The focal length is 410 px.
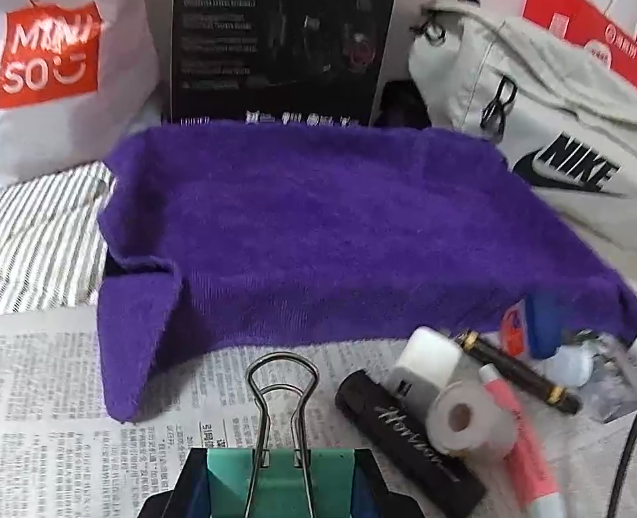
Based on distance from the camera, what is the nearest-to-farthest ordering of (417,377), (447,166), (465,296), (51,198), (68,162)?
(417,377) < (465,296) < (51,198) < (68,162) < (447,166)

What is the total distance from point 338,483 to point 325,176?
0.909ft

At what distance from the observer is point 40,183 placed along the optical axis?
0.994ft

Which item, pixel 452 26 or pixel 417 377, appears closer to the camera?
pixel 417 377

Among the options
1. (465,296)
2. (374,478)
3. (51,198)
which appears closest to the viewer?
(374,478)

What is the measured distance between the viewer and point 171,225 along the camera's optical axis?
256 mm

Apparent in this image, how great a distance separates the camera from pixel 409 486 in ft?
0.47

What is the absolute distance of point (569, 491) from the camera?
155 mm

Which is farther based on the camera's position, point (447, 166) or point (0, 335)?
point (447, 166)

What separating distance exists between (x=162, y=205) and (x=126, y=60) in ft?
0.48

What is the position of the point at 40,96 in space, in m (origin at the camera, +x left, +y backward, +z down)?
(0.210, -0.254, -0.146)

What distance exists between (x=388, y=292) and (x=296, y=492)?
0.376 feet

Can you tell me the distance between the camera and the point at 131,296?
15.9 cm

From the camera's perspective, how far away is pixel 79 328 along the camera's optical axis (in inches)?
7.33

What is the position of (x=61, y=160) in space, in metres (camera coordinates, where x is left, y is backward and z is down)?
(0.226, -0.313, -0.103)

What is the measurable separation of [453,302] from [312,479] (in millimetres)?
136

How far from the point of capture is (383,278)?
196mm

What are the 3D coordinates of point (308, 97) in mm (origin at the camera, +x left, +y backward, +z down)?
(7, -408, -172)

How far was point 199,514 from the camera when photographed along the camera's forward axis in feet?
0.27

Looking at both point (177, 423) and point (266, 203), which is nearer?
point (177, 423)

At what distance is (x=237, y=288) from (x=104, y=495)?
105 millimetres

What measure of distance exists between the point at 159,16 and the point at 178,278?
29.9cm

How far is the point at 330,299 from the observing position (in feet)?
0.62
